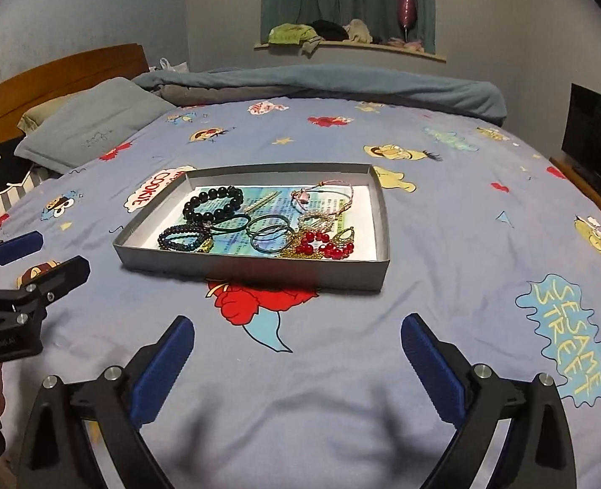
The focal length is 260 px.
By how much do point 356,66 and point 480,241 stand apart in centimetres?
104.5

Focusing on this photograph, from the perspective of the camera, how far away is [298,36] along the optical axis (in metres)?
1.588

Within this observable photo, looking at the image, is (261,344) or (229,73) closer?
(261,344)

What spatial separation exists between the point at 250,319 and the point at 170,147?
59.2 centimetres

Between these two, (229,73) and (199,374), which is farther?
(229,73)

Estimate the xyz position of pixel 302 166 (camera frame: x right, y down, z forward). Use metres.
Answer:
(0.003, -0.110, 0.354)

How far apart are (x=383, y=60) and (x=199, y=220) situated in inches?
86.00

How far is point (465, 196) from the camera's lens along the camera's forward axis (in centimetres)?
33.5

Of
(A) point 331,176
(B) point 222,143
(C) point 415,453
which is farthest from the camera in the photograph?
(B) point 222,143

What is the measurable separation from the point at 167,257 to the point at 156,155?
466 mm

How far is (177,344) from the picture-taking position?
9.0 cm

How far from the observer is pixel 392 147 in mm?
495

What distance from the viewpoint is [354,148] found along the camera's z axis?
49.3cm

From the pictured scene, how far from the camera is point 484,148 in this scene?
0.521m

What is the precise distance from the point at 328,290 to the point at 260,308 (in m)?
0.060

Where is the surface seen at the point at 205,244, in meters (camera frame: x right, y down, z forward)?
(-0.107, 0.000, 0.280)

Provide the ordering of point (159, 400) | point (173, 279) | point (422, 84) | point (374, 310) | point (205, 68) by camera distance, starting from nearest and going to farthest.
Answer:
point (159, 400), point (374, 310), point (173, 279), point (422, 84), point (205, 68)

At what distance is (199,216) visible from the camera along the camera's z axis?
1.023 ft

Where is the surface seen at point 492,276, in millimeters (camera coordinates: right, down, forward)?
(198, 32, 212)

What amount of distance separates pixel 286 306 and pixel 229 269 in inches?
2.45

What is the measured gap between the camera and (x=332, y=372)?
0.158m

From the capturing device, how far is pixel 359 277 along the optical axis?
0.679 ft

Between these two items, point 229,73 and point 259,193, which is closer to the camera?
point 259,193
